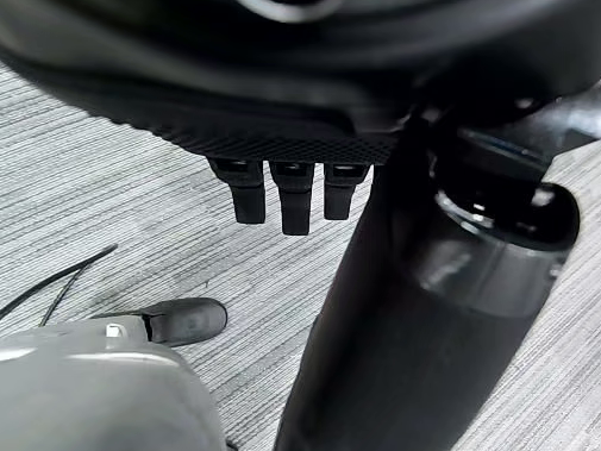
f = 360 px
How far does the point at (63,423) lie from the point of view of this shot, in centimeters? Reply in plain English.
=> Seen from the camera, the point at (63,423) lies at a depth of 21.0 cm.
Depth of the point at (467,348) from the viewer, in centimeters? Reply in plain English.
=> The camera sees the point at (467,348) at a depth of 6.3 cm.
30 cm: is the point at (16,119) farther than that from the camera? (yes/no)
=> Yes
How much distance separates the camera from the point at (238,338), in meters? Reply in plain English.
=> The point at (238,338) has a depth from the camera of 0.616 m.
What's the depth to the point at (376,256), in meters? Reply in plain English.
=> The point at (376,256) is at a depth of 0.068 m.
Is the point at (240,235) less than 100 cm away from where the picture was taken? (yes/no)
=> Yes
